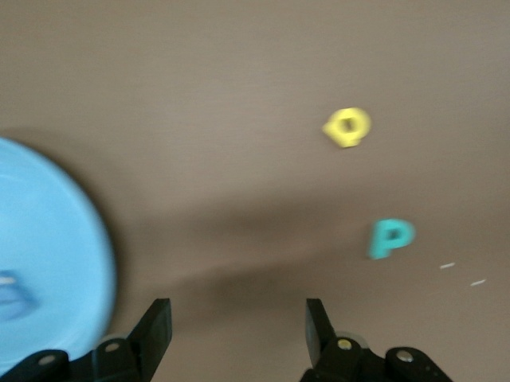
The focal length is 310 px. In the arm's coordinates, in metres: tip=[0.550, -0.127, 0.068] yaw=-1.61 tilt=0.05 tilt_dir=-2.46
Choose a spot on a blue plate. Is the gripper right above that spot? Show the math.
Blue plate: pixel (57, 266)
Going straight down, the gripper lands at: (241, 262)
Gap right in the image ≈ -0.136 m
Gap up in the image ≈ 0.004 m
Image right, in the arm's axes = (cos(yaw), sin(yaw)) = (cos(-1.61), sin(-1.61)) = (-0.039, -0.999)
Image up, in the arm's axes = (-sin(yaw), cos(yaw)) = (0.999, -0.039)
Move = gap right × image right + gap up × image up = -0.136 × (-0.039, -0.999) + 0.004 × (0.999, -0.039) = (0.009, 0.136) m
New position = tip + move = (0.550, -0.127) + (0.009, 0.136) = (0.559, 0.009) m
Distance to move = √(0.009² + 0.136²) = 0.136 m
Lined up (within 0.02 m)? 0.136 ≥ 0.02, so no
